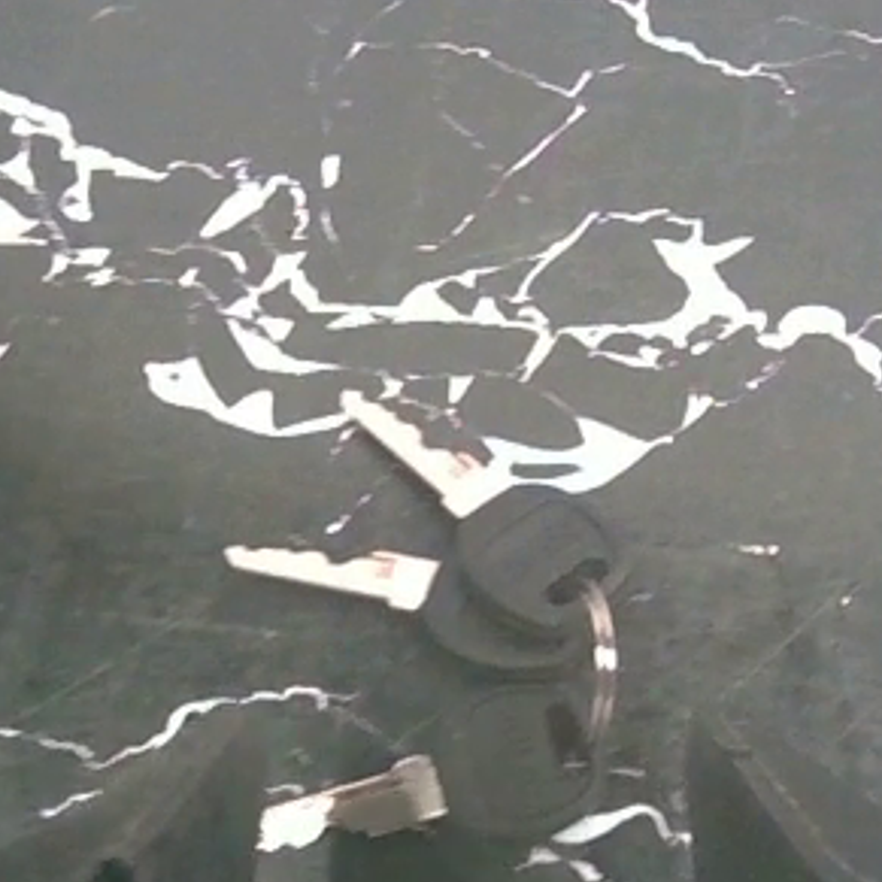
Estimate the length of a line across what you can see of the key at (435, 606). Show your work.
Real size ≈ 4.5 cm
Edges: (294, 549), (575, 663)
Apparent size = √((575 - 294)² + (663 - 549)²) = 303 px
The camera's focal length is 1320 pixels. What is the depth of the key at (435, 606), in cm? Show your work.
Depth = focal length × real size / apparent size = 1320 × 4.5 / 303 = 19.6 cm
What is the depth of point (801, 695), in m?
0.18
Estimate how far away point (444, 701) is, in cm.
18.6
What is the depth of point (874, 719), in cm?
18.4
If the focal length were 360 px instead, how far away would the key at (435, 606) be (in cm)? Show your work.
Depth = focal length × real size / apparent size = 360 × 4.5 / 303 = 5.3 cm
